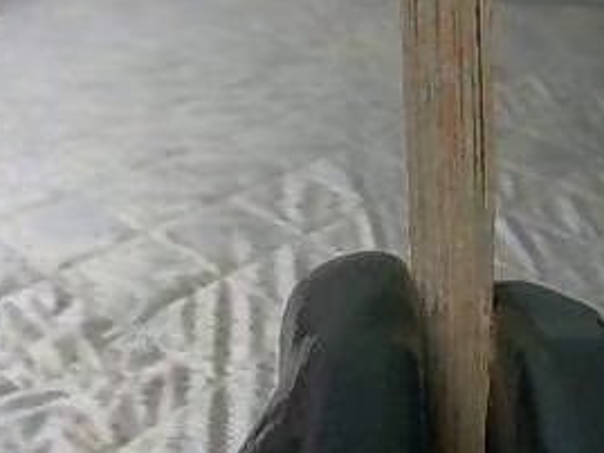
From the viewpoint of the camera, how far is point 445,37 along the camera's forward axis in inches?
3.58

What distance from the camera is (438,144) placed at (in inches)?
3.60

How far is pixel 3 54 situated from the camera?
1128 millimetres

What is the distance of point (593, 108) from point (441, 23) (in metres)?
1.101

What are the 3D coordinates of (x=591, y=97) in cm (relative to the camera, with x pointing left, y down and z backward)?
(-37.3, -16.6, -115.3)

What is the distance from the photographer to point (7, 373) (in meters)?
0.660

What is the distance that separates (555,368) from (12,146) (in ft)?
3.020

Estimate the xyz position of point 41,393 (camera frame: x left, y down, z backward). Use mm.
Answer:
(176, 115, -644)

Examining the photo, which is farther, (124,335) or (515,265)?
(515,265)

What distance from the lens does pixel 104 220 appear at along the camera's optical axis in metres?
0.834

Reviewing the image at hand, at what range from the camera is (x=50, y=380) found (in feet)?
2.156

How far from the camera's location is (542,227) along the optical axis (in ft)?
2.863

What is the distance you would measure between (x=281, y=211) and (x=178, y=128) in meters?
0.194

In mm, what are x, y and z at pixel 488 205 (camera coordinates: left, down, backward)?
(-19, -2, -92)

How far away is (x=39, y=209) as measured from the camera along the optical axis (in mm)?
843

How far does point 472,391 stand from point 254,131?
924 mm

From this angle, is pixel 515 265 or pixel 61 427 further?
pixel 515 265

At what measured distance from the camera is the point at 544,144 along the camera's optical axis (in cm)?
102.8

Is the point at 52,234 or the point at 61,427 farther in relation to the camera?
the point at 52,234

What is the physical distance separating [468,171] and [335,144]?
902 millimetres
